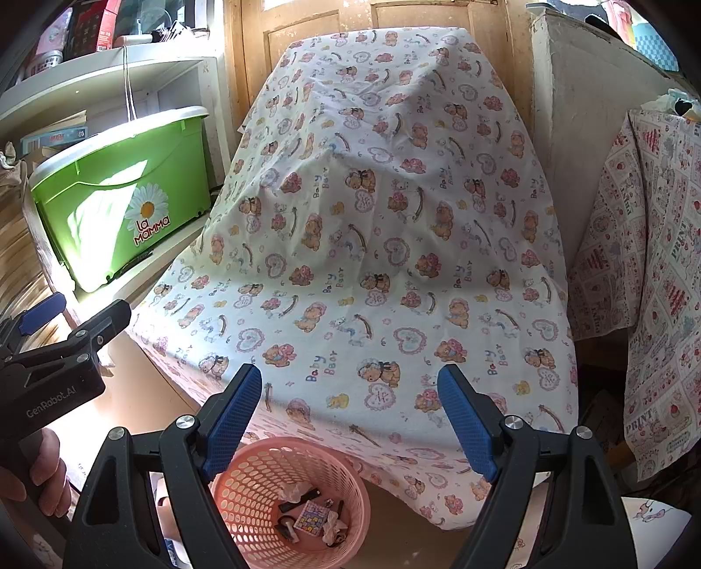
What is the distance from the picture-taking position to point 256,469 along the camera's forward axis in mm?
387

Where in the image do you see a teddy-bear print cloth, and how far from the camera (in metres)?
[386, 227], 0.326 metres

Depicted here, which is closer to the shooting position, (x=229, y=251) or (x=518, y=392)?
(x=518, y=392)

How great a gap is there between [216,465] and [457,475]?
280mm

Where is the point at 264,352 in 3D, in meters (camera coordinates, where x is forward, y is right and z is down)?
(0.262, -0.088, 0.060)

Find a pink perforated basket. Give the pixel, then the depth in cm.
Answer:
(258, 480), 39.5 cm

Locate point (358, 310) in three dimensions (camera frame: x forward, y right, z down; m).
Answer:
(0.306, 0.009, 0.017)

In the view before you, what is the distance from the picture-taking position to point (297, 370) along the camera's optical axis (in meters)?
0.24

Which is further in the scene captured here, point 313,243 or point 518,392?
point 313,243

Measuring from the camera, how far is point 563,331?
238 mm

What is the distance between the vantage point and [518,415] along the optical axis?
179 millimetres

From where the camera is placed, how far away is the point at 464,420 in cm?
8.3

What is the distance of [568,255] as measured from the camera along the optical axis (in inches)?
15.79

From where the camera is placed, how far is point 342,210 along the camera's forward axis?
0.33m

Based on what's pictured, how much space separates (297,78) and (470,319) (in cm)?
49.6

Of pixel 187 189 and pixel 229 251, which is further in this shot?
pixel 187 189

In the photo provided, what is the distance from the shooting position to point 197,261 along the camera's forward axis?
1.304 feet

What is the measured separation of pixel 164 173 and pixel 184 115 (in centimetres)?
13.7

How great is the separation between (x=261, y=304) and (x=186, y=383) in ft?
0.58
